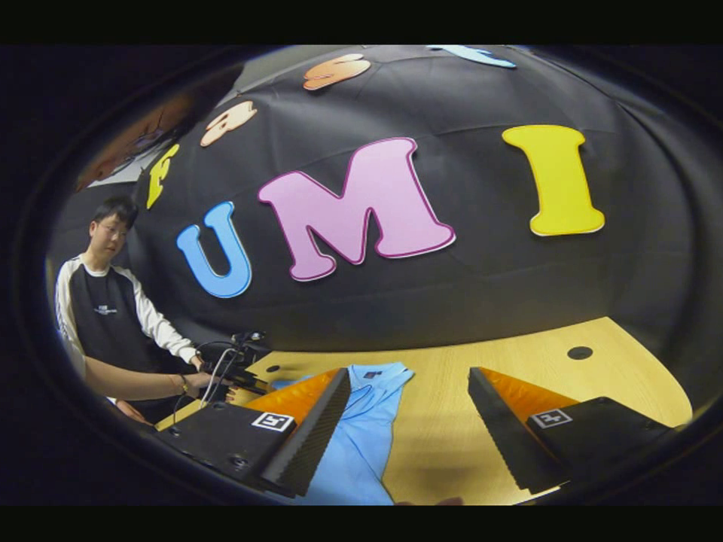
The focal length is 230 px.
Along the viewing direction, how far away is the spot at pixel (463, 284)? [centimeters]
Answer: Somewhere near 42.7 cm.
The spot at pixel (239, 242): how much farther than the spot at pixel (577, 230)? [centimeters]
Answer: It's 23.8 cm deeper.
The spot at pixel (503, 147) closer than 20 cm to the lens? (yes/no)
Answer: no
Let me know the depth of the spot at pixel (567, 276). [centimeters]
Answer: It's 33.4 cm away.
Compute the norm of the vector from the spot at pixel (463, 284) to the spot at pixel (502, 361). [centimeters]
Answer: About 22.4 cm, straight-line.
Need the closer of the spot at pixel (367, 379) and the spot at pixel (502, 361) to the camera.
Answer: Looks like the spot at pixel (502, 361).
